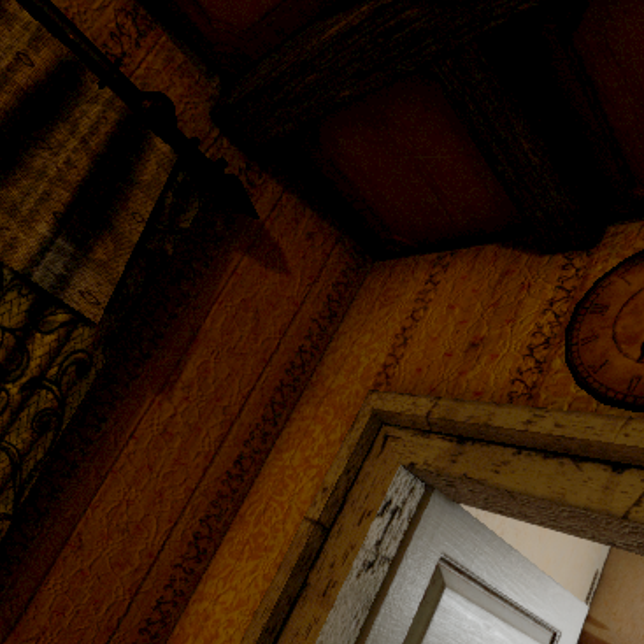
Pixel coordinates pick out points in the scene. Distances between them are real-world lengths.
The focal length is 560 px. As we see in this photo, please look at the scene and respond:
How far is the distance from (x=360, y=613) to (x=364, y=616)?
0.06 ft

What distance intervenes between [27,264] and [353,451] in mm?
910

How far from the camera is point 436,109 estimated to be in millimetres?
1527

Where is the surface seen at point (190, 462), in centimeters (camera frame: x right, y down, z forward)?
(-41, 44, 172)

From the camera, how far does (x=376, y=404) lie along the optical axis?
1590mm

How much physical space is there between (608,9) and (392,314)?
100 cm

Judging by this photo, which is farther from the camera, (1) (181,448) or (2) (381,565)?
(1) (181,448)

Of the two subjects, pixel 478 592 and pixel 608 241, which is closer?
pixel 608 241

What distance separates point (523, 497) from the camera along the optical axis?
3.79ft

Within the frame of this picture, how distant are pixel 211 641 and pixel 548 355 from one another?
122 cm

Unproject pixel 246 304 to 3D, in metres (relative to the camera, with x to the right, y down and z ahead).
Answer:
(-0.24, -0.04, 1.87)

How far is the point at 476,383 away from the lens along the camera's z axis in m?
1.45

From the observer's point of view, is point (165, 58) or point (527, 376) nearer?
point (527, 376)

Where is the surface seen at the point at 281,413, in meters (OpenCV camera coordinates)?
(-0.14, 0.32, 1.93)

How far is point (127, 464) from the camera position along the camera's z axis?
1608mm

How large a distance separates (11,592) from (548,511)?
137cm

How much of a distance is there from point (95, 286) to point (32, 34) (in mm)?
533

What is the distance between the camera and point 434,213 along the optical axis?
1.86 metres

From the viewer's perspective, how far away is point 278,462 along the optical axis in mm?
1830

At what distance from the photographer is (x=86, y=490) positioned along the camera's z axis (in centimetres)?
154

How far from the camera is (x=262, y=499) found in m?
1.76

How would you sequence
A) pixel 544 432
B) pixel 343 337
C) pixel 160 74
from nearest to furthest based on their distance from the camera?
pixel 544 432, pixel 160 74, pixel 343 337

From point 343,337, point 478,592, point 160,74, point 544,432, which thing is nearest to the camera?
point 544,432
